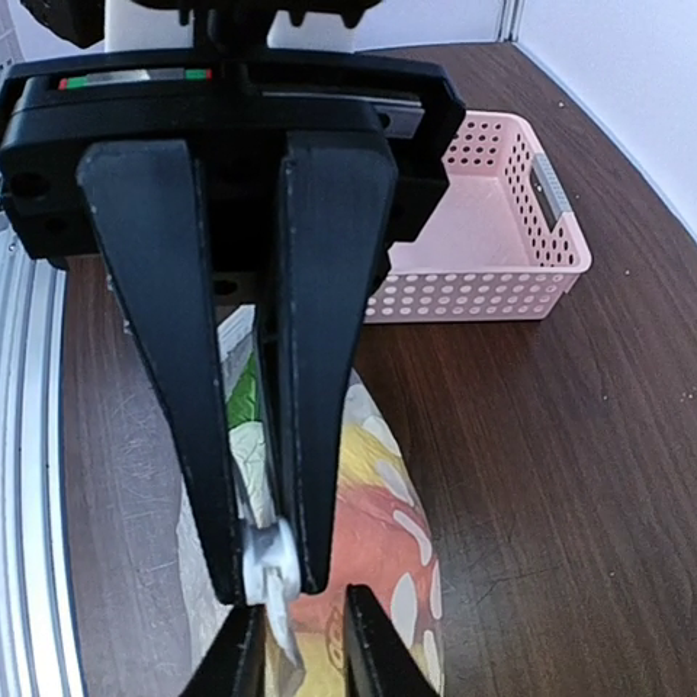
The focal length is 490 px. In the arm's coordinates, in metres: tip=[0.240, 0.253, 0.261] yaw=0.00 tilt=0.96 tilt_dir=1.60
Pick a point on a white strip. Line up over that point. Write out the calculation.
White strip: pixel (269, 559)
Going straight down, the gripper lands at: (305, 609)
Offset right in the image ≈ -0.004 m
Offset up in the image ≈ 0.008 m
Image right, in the arm's axes = (cos(yaw), sin(yaw)) = (cos(0.00), sin(0.00)) = (1.000, 0.000)
Image up, in the arm's axes = (-sin(yaw), cos(yaw)) = (0.000, 1.000)
Move = offset right * image right + offset up * image up = -0.004 * (1.000, 0.000) + 0.008 * (0.000, 1.000) = (-0.004, 0.008) m
Target = tip + move = (0.240, 0.253) + (-0.004, 0.008) = (0.236, 0.261) m
Length of the move = sqrt((-0.004)^2 + 0.008^2) = 0.009 m
Lined up before moving (within 0.02 m)? 0.009 < 0.02, so yes
